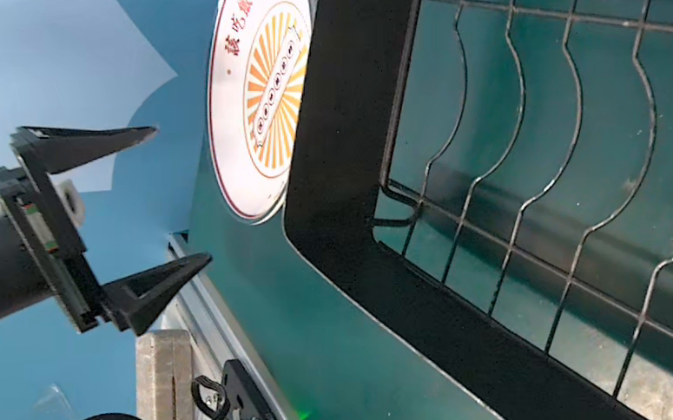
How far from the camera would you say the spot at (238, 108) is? about 56.3cm
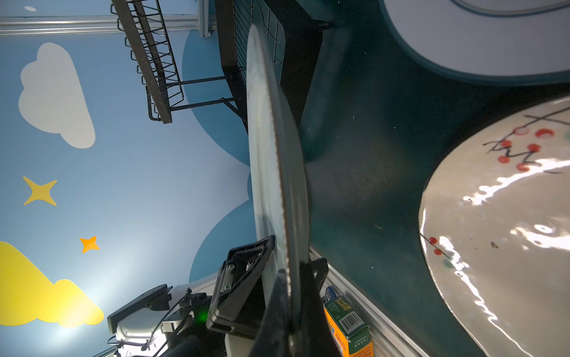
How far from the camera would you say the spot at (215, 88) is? about 79.5cm
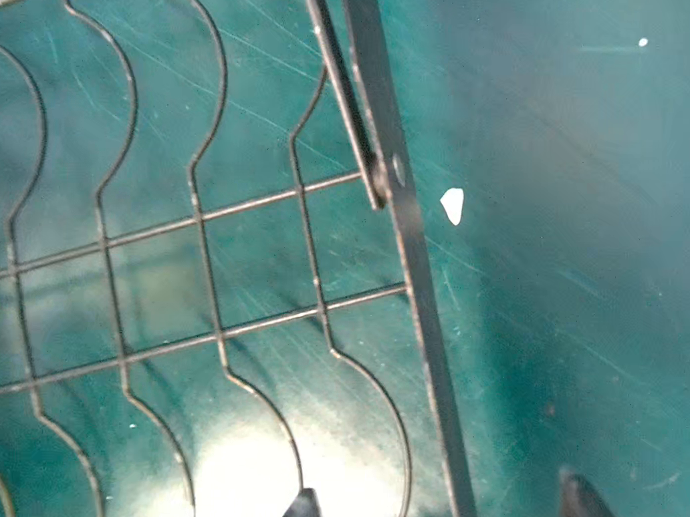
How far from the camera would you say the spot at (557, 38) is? about 14.1cm
